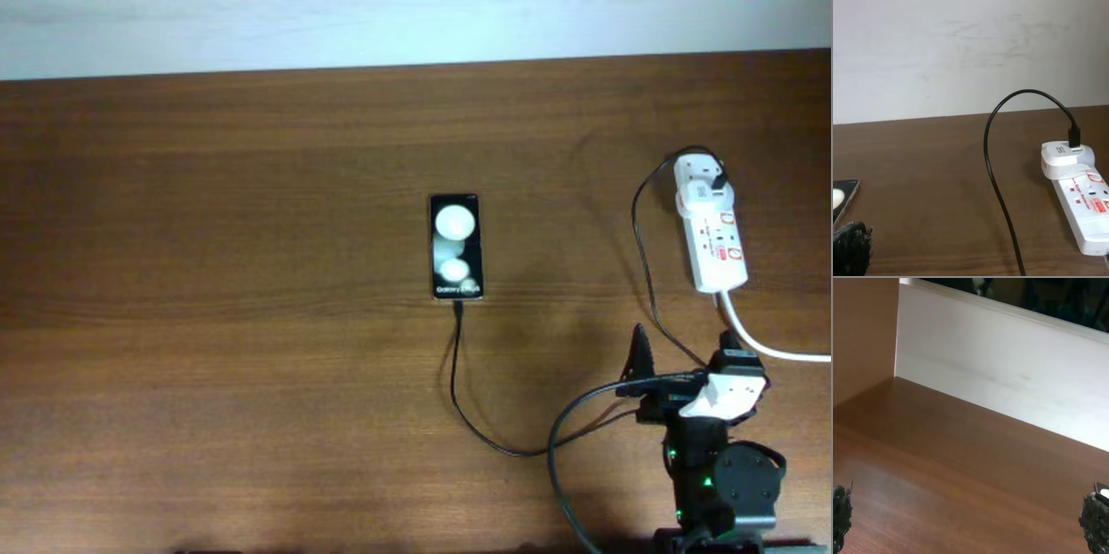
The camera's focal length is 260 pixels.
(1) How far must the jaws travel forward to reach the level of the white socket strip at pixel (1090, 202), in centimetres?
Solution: 18.3 cm.
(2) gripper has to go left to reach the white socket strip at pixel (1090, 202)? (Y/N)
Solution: N.
